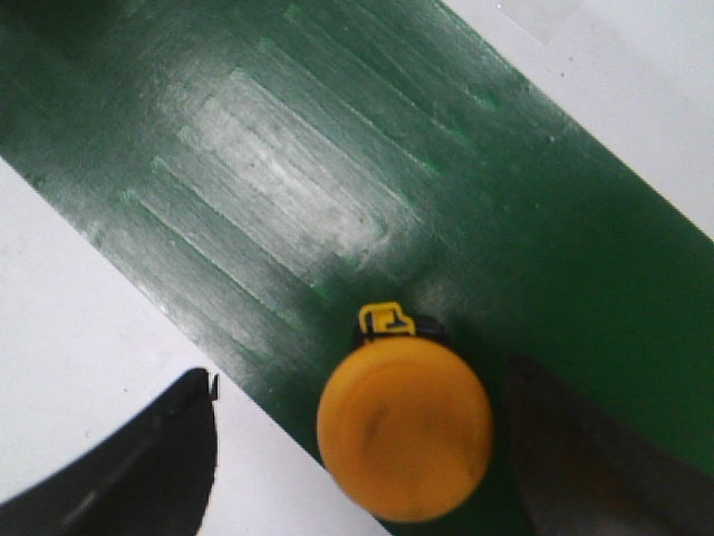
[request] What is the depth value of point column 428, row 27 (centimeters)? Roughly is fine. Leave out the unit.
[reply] 19
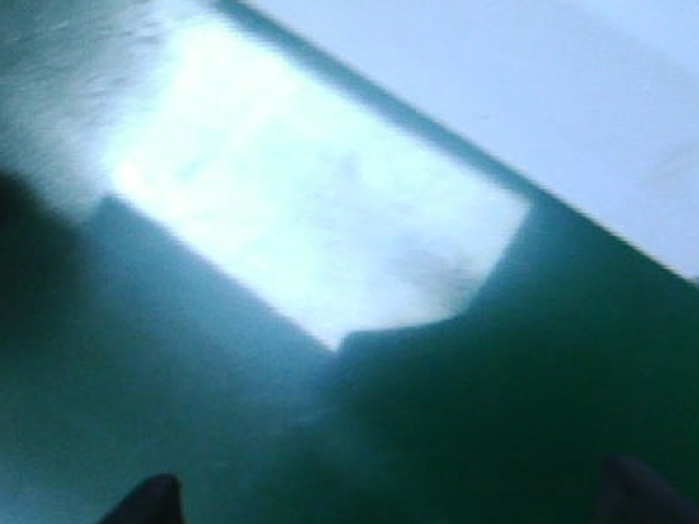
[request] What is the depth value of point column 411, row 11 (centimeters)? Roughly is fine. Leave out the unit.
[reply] 28
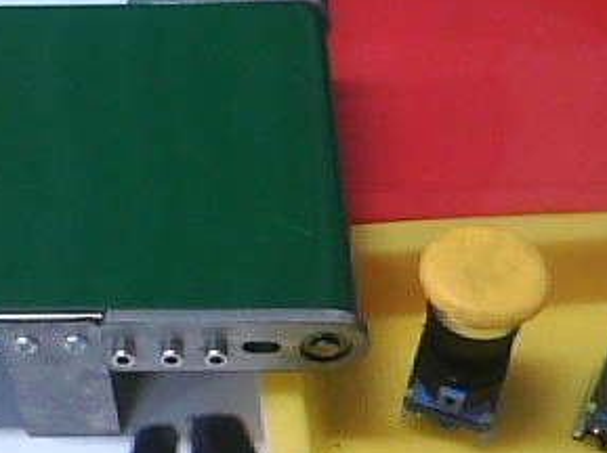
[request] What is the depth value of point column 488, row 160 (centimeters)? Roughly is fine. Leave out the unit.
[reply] 45
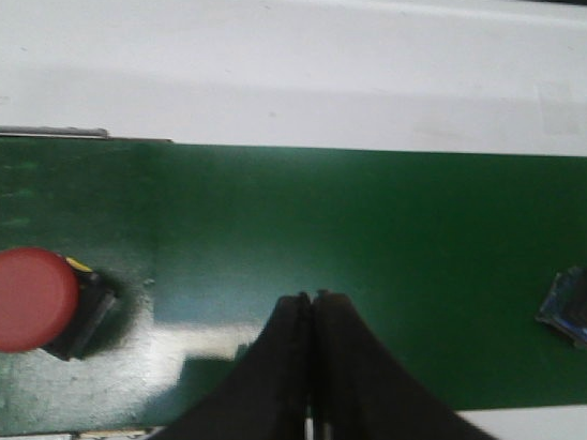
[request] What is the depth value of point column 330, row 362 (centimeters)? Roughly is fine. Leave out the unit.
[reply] 9
